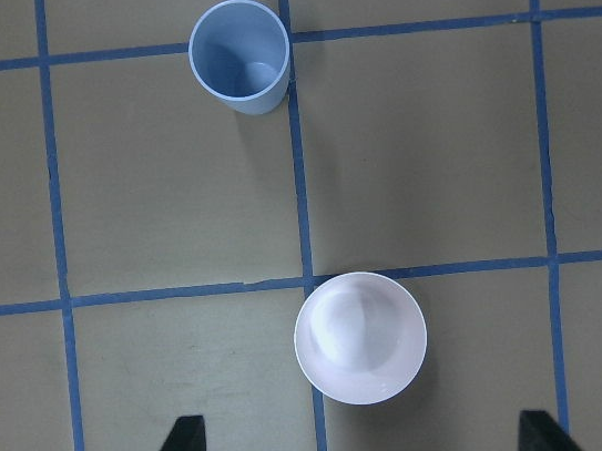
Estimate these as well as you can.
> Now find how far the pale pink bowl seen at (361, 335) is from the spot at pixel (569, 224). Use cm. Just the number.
23.0
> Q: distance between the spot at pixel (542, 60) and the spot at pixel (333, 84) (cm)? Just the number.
20.6
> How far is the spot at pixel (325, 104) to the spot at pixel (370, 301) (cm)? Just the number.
19.8
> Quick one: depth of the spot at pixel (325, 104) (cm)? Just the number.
50.7
